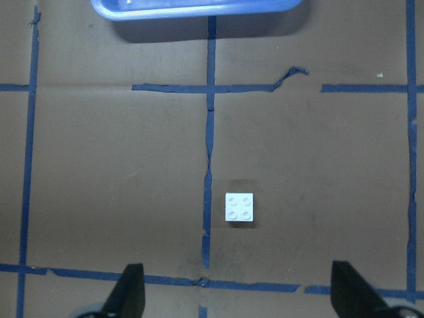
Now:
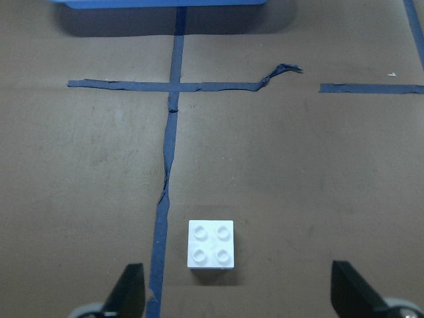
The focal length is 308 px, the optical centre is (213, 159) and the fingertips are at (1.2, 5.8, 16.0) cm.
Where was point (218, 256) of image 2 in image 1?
[243, 215]
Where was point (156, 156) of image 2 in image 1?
[200, 145]
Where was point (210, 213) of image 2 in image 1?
[238, 185]
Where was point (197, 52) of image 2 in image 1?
[226, 57]
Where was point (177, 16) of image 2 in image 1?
[208, 21]
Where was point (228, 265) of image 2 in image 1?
[249, 219]
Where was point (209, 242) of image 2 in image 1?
[237, 206]
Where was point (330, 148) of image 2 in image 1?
[323, 138]
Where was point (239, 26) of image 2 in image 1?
[260, 29]
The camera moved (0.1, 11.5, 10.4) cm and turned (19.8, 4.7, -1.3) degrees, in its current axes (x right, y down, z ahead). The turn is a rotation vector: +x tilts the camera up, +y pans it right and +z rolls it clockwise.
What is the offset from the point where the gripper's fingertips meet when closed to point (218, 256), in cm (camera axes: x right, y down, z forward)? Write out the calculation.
Same point in image 1: (243, 215)
Lens distortion: small
Corrected for the turn = (243, 215) rotated by (-19.8, -4.7, 1.3) degrees = (217, 338)
Parallax in y = 338 − 256 = 82 px
Pixels from centre = 338 − 159 = 179 px
Depth = (focal length × move down − pixels from centre × move ahead) / parallax = (308 × 11.5 − 179 × 10.4) / 82 = (3542 − 1861.6) / 82 = 1680.4 / 82 = 20.5 cm
Right of the camera = (x − centre x) × depth / focal length = (218 − 213) × 20.5 / 308 = 0.3 cm
Down from the camera = (y − centre y) × depth / focal length = (256 − 159) × 20.5 / 308 = 6.5 cm
From the fingertips = (right, down, depth) − fingertips = (0.3, 6.5, 20.5) − (1.2, 5.8, 16.0) = (-0.9, 0.7, 4.5) cm
Between the fingers? no
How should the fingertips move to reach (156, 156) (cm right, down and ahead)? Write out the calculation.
Same point in image 1: (200, 145)
Lens distortion: small
Corrected for the turn = (200, 145) rotated by (-19.8, -4.7, 1.3) degrees = (172, 254)
Parallax in y = 254 − 156 = 98 px
Pixels from centre = 254 − 159 = 95 px
Depth = (focal length × move down − pixels from centre × move ahead) / parallax = (308 × 11.5 − 95 × 10.4) / 98 = (3542 − 988) / 98 = 2554 / 98 = 26.1 cm
Right of the camera = (x − centre x) × depth / focal length = (156 − 213) × 26.1 / 308 = -4.8 cm
Down from the camera = (y − centre y) × depth / focal length = (156 − 159) × 26.1 / 308 = -0.3 cm
From the fingertips = (right, down, depth) − fingertips = (-4.8, -0.3, 26.1) − (1.2, 5.8, 16.0) = (-6.0, -6.1, 10.1) cm
Between the fingers? no
